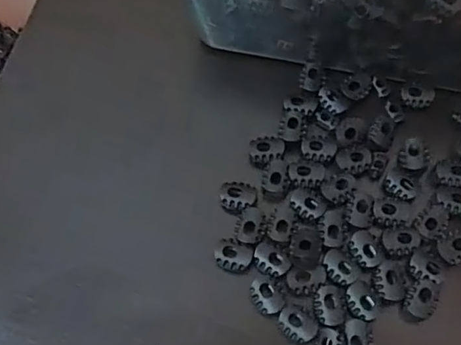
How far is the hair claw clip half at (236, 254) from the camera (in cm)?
27.7
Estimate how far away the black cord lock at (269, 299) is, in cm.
27.0
